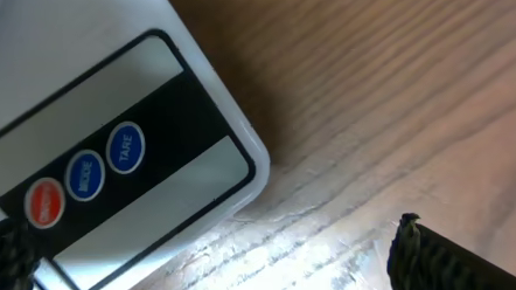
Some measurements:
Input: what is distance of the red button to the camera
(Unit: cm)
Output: Maybe 10.9 centimetres.
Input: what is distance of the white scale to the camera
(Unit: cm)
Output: Maybe 10.8 centimetres.
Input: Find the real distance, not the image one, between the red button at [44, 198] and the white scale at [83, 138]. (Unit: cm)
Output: Around 2.1 centimetres, point to point.
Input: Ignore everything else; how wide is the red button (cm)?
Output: Probably around 1.1 centimetres.
